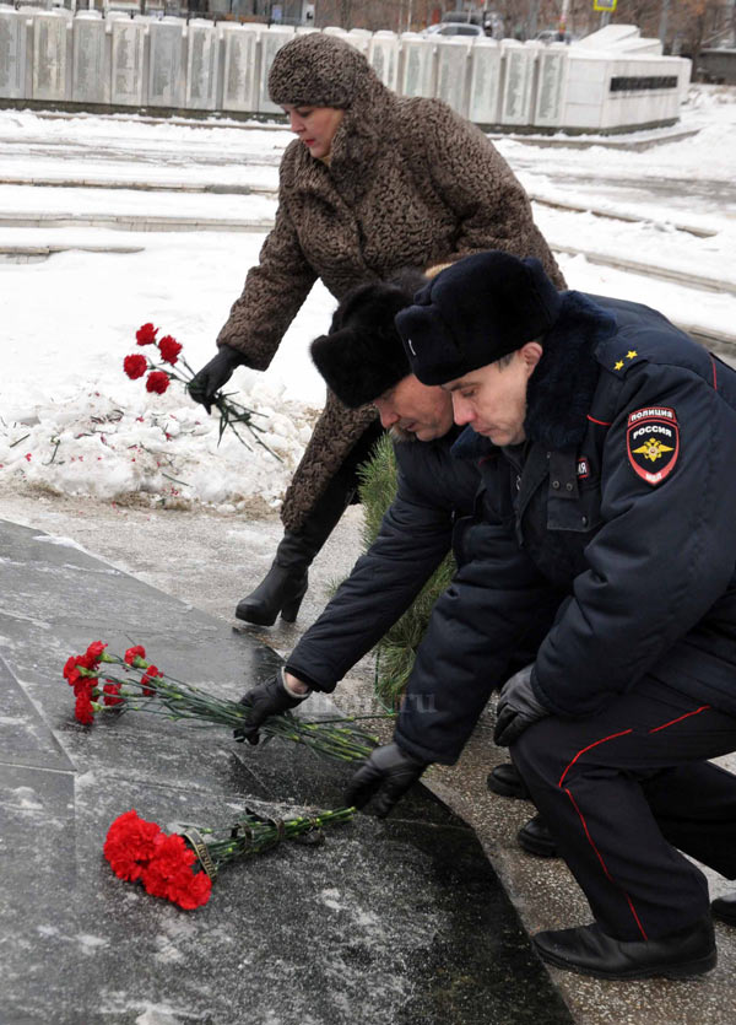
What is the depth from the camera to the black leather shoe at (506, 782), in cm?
324.6
